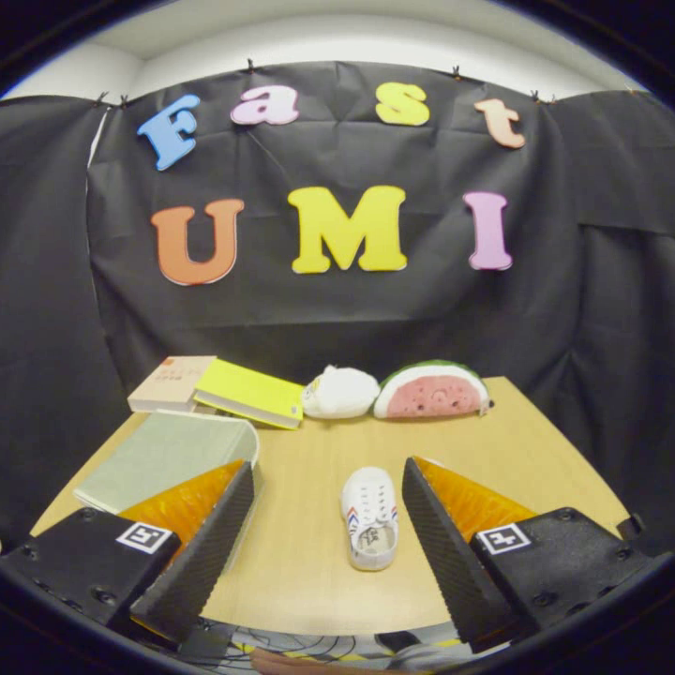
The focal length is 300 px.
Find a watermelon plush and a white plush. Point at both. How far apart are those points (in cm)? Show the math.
Watermelon plush: pixel (432, 391), depth ~ 66.9 cm
White plush: pixel (341, 392), depth ~ 68.6 cm
Difference in the image plane ~ 21.1 cm
Depth difference = 68.6 - 66.9 = 1.7 cm
Distance = sqrt(difference in the image plane**2 + depth difference**2) = sqrt(21.1**2 + 1.7**2) = 21.2 cm
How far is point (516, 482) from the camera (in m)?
0.42
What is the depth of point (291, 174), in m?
0.77
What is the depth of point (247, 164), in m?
0.75
